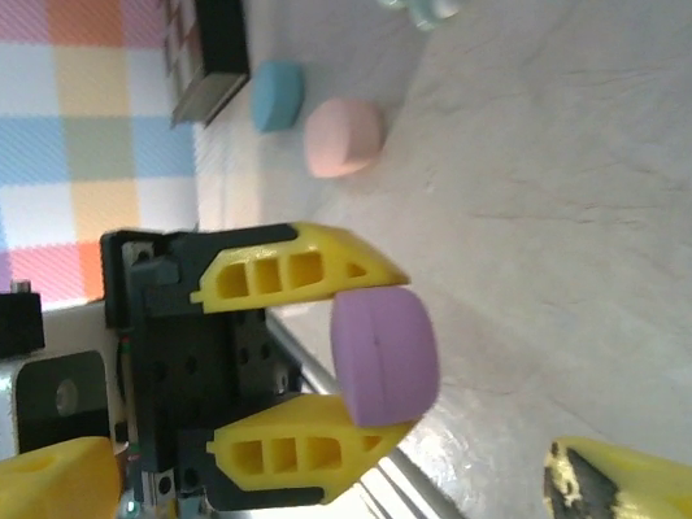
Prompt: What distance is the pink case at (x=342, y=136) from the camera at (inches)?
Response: It's roughly 11.0in from the lens.

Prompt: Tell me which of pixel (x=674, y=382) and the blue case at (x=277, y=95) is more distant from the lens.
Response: The blue case at (x=277, y=95) is farther.

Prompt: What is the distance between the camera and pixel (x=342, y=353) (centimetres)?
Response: Around 14.2cm.

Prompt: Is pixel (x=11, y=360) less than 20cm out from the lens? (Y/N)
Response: Y

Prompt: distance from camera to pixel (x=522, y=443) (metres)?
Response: I'd estimate 0.222m.

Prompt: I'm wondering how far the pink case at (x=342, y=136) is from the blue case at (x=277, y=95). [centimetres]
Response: Approximately 10.6cm.

